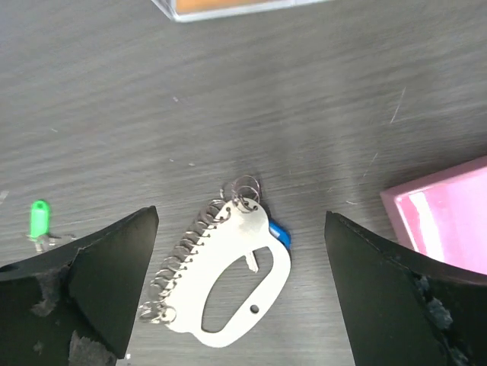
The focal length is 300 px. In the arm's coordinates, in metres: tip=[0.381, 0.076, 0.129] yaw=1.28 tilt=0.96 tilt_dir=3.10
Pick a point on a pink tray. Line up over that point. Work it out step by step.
Pink tray: at (449, 221)
Where the gripper would land: (282, 210)
Error right in the image ≈ 0.115 m
Error up in the image ≈ -0.003 m
Image right, in the arm's axes = (cos(yaw), sin(yaw)) = (cos(1.28), sin(1.28)) = (0.287, 0.958)
Image up, in the arm's axes = (-sin(yaw), cos(yaw)) = (-0.958, 0.287)
Move = error right × image right + error up × image up = 0.115 × (0.287, 0.958) + (-0.003) × (-0.958, 0.287) = (0.036, 0.109) m
Target = tip + move = (0.381, 0.076) + (0.036, 0.109) = (0.417, 0.185) m
Length of the move = √(0.036² + 0.109²) = 0.115 m
Lined up already (within 0.02 m)? 0.115 ≥ 0.02, so no
